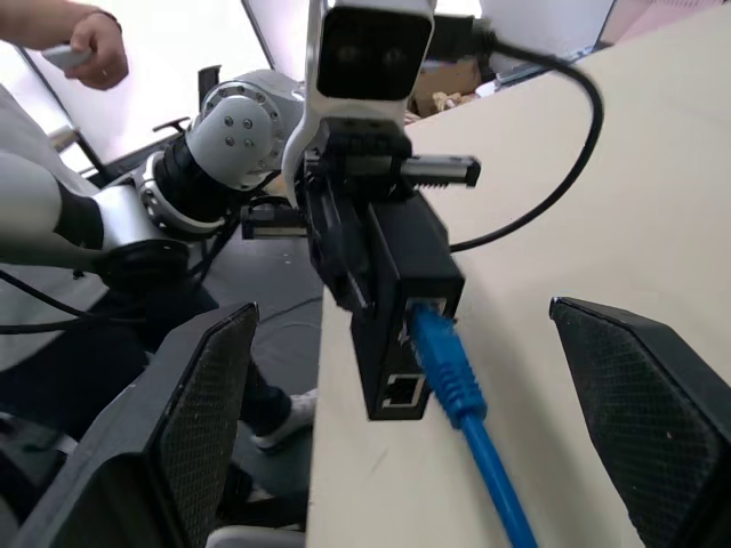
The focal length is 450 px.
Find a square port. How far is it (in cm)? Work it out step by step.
Position in the image: (404, 388)
Opposite edges: (385, 391), (422, 391)
Apparent size = 422 - 385 = 37 px
Actual size ~ 1.2 cm
Depth = focal length * actual size / apparent size = 450 * 1.2 / 37 = 14.6 cm
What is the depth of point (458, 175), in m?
0.189
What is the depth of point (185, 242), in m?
0.333
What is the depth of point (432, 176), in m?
0.186
